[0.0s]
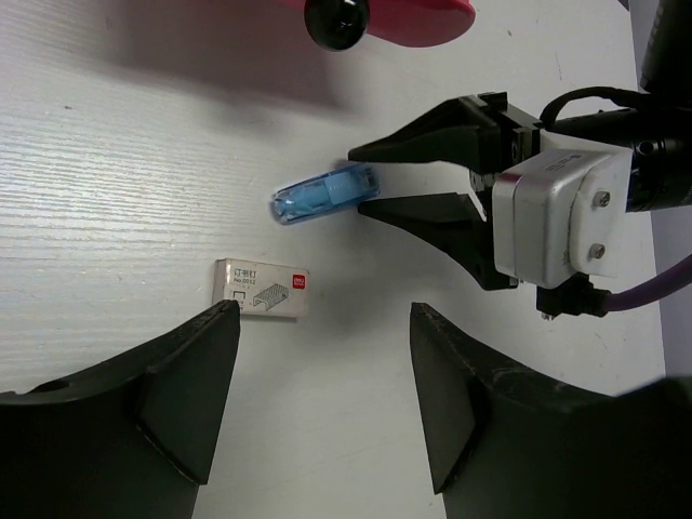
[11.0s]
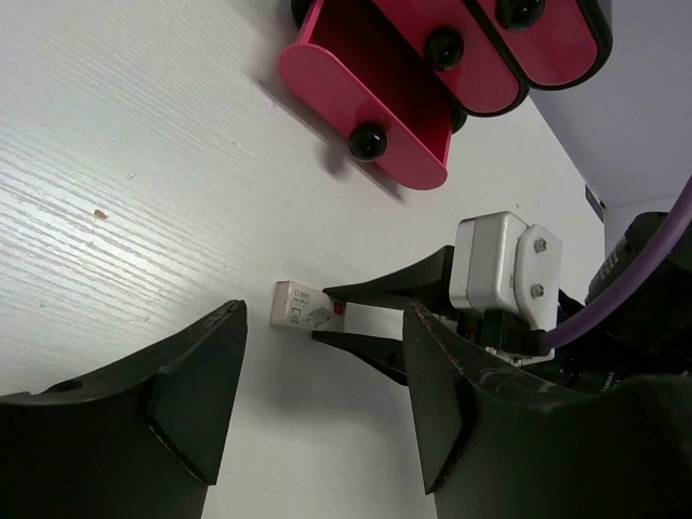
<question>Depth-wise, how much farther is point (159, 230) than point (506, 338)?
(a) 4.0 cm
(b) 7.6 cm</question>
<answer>(b)</answer>
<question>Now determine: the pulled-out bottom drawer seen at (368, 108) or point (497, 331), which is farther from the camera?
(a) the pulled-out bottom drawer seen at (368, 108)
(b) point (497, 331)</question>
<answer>(a)</answer>
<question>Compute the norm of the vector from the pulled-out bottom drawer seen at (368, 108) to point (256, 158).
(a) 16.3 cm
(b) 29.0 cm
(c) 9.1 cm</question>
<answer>(c)</answer>
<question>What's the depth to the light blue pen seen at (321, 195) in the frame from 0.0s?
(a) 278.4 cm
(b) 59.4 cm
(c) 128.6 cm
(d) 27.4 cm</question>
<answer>(d)</answer>
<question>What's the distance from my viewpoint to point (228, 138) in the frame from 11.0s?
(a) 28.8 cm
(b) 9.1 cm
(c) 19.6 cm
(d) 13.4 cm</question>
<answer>(a)</answer>
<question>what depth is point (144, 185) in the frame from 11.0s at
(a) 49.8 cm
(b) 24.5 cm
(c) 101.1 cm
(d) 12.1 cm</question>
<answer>(b)</answer>
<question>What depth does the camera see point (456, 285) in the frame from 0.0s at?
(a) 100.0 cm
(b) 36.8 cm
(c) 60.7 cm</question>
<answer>(b)</answer>
